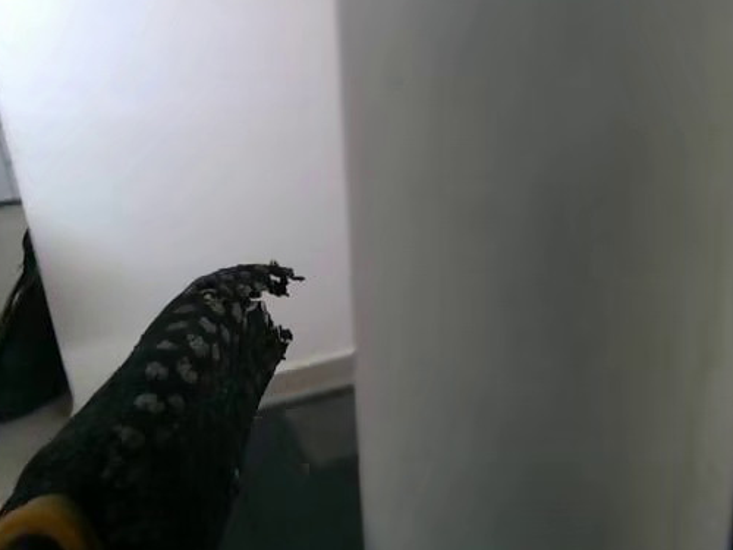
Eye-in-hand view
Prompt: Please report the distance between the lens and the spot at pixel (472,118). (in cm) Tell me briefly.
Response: Measured from the camera, the spot at pixel (472,118) is 4 cm away.

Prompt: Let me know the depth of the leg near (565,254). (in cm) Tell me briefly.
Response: Measured from the camera, the leg near (565,254) is 4 cm away.

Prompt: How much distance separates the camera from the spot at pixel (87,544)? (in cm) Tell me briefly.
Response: The camera is separated from the spot at pixel (87,544) by 6 cm.

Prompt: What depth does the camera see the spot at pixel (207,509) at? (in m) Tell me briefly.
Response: Relative to the camera, the spot at pixel (207,509) sits at a depth of 0.07 m.

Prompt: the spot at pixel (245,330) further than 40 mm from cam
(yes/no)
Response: yes

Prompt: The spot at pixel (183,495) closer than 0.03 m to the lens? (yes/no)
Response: no

